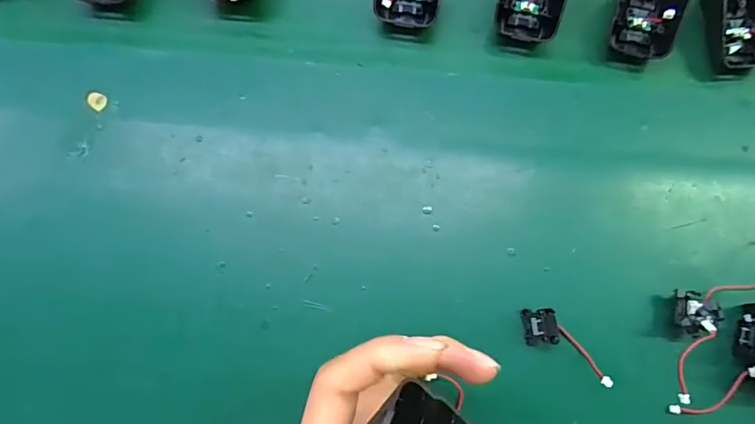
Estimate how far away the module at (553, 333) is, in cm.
27.7
